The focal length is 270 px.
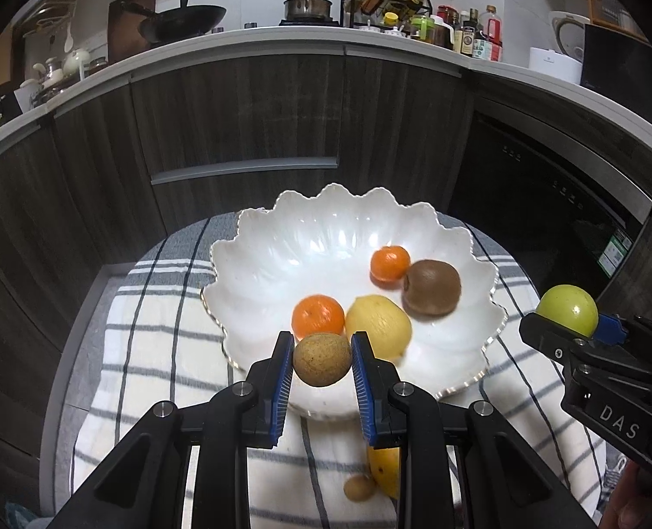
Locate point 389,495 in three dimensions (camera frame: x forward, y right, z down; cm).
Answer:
(13.2, 4.6, 16.4)

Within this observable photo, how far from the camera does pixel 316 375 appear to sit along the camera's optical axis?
102 mm

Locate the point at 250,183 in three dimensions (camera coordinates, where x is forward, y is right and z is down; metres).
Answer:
(0.751, -0.224, -0.243)

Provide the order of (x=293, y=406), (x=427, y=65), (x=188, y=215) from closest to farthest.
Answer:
(x=293, y=406) → (x=427, y=65) → (x=188, y=215)

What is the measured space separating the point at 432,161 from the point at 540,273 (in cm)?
48.5

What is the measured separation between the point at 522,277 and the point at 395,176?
1.846 ft

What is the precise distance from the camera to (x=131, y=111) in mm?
510

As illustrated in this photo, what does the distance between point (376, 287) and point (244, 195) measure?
24.17 inches

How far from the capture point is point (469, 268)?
0.861 feet

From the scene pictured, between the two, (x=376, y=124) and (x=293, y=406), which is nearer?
(x=293, y=406)

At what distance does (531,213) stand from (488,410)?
63.1 cm

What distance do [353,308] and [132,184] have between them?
834 millimetres

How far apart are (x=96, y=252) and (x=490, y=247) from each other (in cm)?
127.7

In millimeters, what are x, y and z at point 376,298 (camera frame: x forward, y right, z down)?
(219, 42, 29)

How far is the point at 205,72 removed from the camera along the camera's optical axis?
0.501 m

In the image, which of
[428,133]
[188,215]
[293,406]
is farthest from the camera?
[188,215]

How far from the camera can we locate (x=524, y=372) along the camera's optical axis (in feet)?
0.712

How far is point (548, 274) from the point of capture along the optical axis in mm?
446

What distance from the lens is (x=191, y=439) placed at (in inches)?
2.31

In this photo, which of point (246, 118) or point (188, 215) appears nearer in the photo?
point (246, 118)

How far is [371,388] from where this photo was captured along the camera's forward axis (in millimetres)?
77

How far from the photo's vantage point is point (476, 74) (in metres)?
0.539

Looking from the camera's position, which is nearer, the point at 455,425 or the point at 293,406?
the point at 455,425
